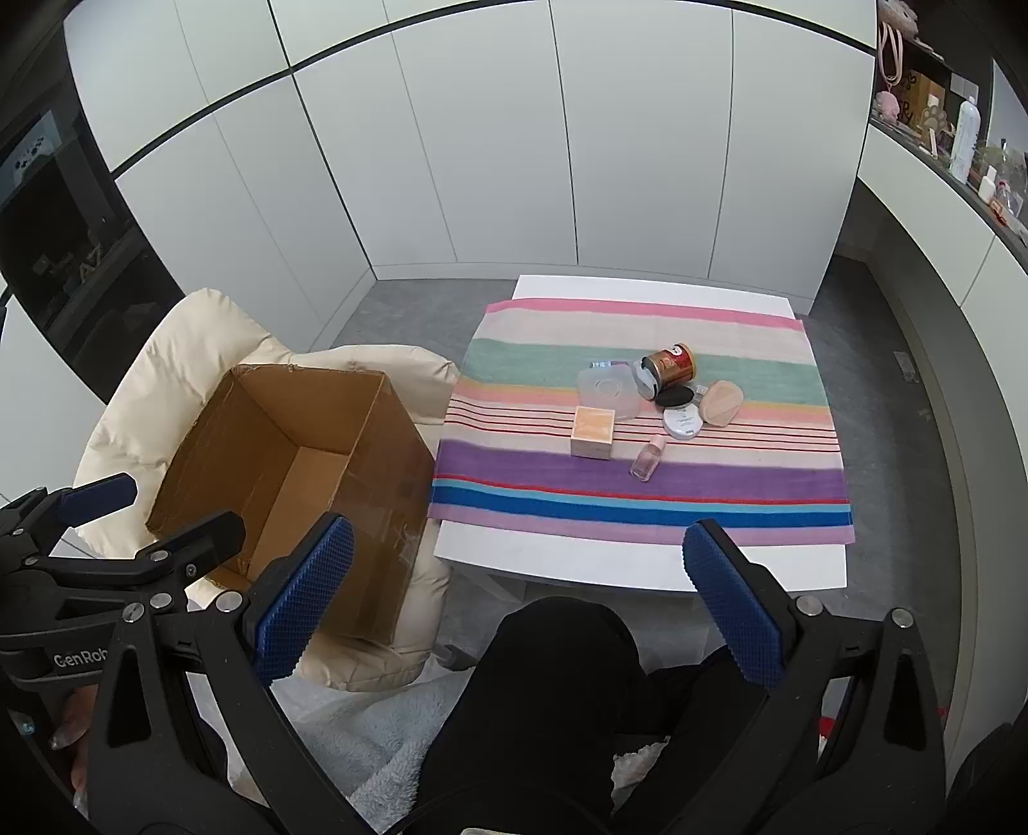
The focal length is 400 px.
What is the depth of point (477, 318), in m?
1.38
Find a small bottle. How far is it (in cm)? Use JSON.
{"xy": [647, 459], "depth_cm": 47.5}
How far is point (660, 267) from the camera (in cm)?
124.0
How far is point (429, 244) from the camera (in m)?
1.42
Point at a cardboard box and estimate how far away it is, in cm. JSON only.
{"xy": [287, 444], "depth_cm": 60.7}
